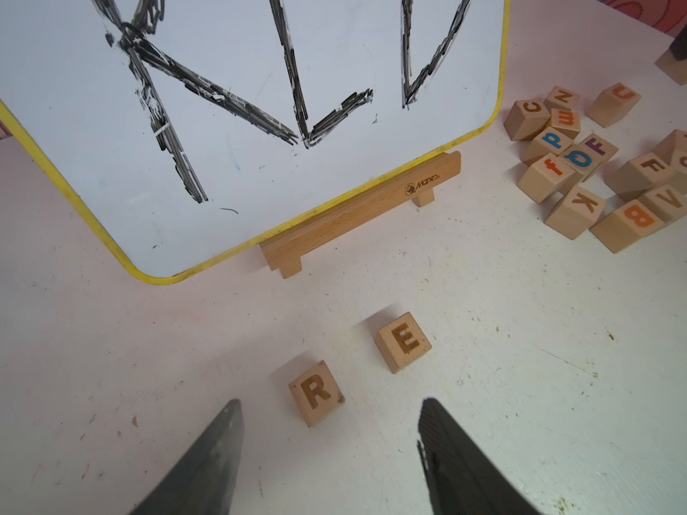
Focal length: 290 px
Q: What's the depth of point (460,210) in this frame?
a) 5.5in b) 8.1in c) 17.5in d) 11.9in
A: d
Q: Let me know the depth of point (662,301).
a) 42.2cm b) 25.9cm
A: b
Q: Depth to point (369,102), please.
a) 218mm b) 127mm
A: a
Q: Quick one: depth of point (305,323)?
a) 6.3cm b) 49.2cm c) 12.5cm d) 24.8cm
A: d
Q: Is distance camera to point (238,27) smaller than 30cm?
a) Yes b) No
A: a
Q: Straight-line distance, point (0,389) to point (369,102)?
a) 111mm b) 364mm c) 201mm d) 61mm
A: b
